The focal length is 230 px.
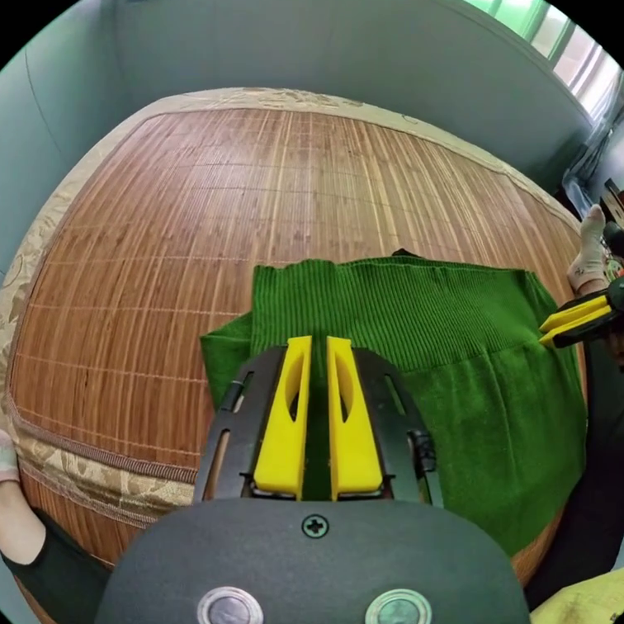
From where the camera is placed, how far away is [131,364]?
17.9cm

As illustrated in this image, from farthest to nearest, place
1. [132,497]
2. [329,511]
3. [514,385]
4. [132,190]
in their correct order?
[132,190] → [514,385] → [132,497] → [329,511]

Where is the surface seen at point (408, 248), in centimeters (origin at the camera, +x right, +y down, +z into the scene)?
(12.3, -8.4, 28.3)

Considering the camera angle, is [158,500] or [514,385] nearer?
[158,500]

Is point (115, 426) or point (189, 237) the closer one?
point (115, 426)

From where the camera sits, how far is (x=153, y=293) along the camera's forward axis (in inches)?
8.28

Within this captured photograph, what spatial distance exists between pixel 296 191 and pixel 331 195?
0.047 meters

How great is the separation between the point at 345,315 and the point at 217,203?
0.217 metres

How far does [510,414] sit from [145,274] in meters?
0.438

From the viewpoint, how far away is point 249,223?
26.4cm

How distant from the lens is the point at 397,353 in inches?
7.88

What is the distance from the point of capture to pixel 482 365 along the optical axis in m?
0.210

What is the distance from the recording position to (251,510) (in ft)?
0.138

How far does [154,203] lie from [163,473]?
0.321m

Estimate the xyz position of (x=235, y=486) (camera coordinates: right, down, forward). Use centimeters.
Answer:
(-2.3, 4.9, 5.3)

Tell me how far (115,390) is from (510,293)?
0.506 meters

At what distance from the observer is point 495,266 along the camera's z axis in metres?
0.311

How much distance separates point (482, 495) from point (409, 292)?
0.239 meters

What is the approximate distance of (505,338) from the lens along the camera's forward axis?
23.1 centimetres

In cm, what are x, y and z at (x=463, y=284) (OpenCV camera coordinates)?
(19.4, -4.1, 26.5)

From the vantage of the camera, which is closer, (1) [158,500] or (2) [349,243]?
(1) [158,500]

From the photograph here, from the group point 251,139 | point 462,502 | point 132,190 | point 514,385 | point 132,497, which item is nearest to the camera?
point 132,497

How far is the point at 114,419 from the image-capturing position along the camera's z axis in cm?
15.5
